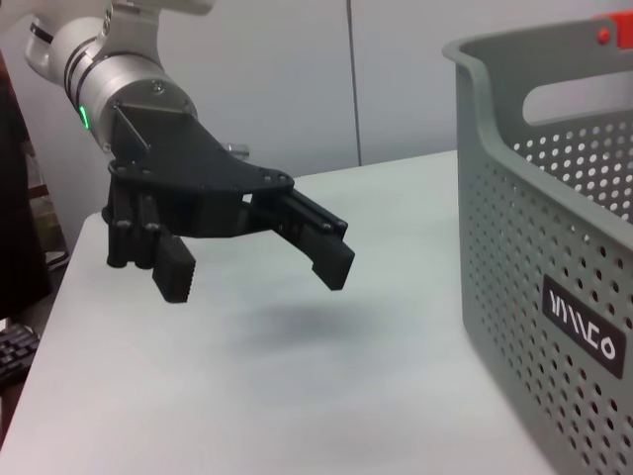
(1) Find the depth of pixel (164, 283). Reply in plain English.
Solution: Close to 26.7 cm.
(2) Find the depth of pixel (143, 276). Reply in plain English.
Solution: Close to 55.5 cm.
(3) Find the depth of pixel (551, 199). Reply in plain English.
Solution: Close to 24.7 cm.
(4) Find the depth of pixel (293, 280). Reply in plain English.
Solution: Close to 51.6 cm.
